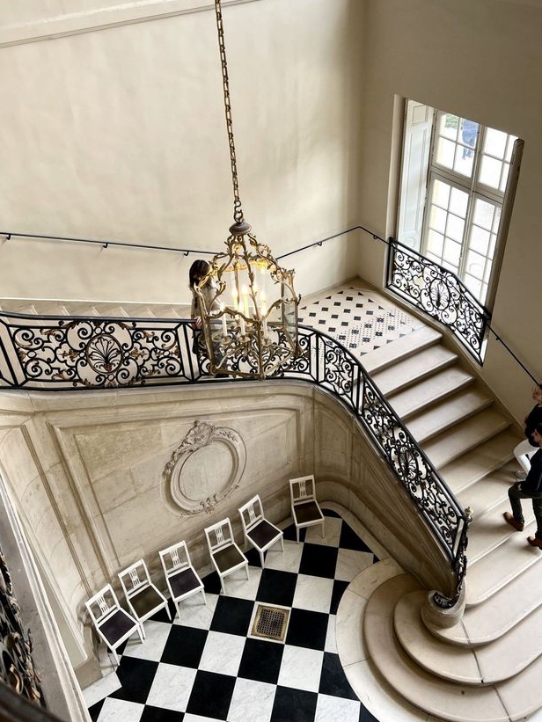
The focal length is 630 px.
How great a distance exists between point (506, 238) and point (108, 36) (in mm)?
4387

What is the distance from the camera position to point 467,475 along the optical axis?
7.05 m

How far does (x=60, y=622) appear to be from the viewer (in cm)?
590

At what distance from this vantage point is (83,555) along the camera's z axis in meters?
6.55

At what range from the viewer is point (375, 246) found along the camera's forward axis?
8.46 metres

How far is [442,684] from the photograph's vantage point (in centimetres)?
615

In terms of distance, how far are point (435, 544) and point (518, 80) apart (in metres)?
4.51

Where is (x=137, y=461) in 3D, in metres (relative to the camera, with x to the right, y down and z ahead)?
(-1.34, 1.00, 6.39)

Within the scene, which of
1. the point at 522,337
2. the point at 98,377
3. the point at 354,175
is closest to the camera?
the point at 98,377

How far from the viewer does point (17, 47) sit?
17.6 ft

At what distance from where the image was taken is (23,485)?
550cm

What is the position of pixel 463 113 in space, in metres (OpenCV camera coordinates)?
(1.98, -2.55, 6.43)

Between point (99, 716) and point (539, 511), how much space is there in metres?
4.81

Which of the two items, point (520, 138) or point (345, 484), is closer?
point (520, 138)

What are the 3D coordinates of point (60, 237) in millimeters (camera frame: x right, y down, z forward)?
(-2141, -1262, 6389)

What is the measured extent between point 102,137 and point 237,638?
5363 mm

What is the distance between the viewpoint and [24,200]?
604cm

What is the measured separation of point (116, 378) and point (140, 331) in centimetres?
54

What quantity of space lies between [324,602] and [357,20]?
660 cm

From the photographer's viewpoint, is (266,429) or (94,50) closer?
(94,50)

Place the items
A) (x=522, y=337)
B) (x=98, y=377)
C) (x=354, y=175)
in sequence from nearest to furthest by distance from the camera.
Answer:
(x=98, y=377)
(x=522, y=337)
(x=354, y=175)

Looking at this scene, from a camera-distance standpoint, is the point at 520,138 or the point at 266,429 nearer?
the point at 520,138

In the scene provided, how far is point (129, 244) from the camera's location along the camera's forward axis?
22.4 feet
